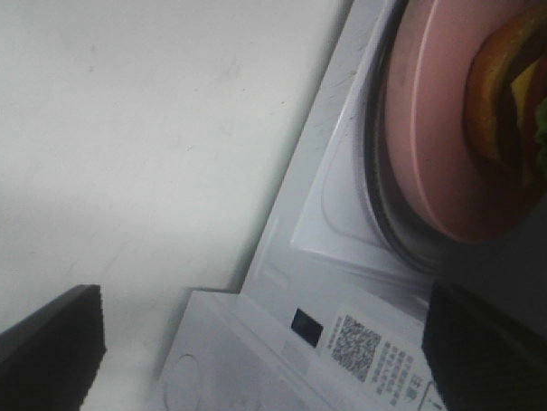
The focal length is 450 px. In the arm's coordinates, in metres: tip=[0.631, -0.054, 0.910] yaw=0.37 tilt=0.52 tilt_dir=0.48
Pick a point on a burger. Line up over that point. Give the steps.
Burger: at (513, 99)
Going straight down, the gripper lands at: (116, 180)
Gap right in the picture ≈ 0.234 m
Gap up in the picture ≈ 0.041 m
Picture right, in the arm's axes = (cos(yaw), sin(yaw)) = (cos(0.37), sin(0.37)) = (0.932, 0.362)
Picture up, in the arm's axes = (-sin(yaw), cos(yaw)) = (-0.362, 0.932)
Move = gap right × picture right + gap up × picture up = 0.234 × (0.932, 0.362) + 0.041 × (-0.362, 0.932) = (0.203, 0.123) m
Target = tip + move = (0.631, -0.054) + (0.203, 0.123) = (0.834, 0.069) m
Distance to move = √(0.203² + 0.123²) = 0.237 m
Lined up before the move (within 0.02 m)? 0.237 ≥ 0.02, so no
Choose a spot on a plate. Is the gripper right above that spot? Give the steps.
Plate: at (429, 137)
Going straight down, the gripper lands at: (116, 180)
Gap right in the picture ≈ 0.194 m
Gap up in the picture ≈ 0.015 m
Picture right, in the arm's axes = (cos(yaw), sin(yaw)) = (cos(0.37), sin(0.37)) = (0.932, 0.362)
Picture up, in the arm's axes = (-sin(yaw), cos(yaw)) = (-0.362, 0.932)
Move = gap right × picture right + gap up × picture up = 0.194 × (0.932, 0.362) + 0.015 × (-0.362, 0.932) = (0.175, 0.084) m
Target = tip + move = (0.631, -0.054) + (0.175, 0.084) = (0.806, 0.030) m
Distance to move = √(0.175² + 0.084²) = 0.194 m
Lined up (within 0.02 m)? 0.194 ≥ 0.02, so no
